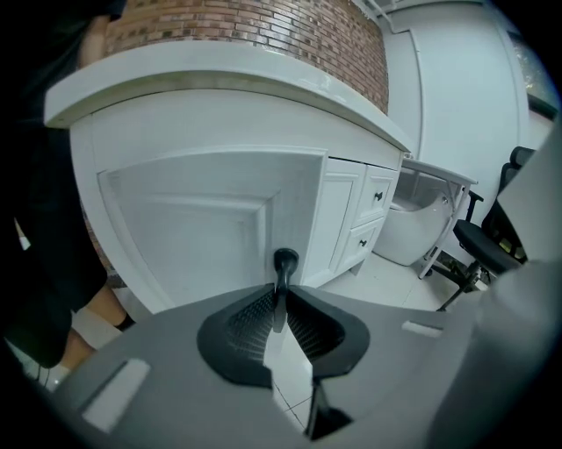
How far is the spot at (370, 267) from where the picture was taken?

Around 0.817 m.

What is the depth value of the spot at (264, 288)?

Its depth is about 0.098 m.

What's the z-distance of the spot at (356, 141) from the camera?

It's 0.279 m away.

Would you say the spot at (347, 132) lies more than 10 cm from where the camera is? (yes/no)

yes

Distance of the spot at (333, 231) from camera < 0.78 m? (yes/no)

yes

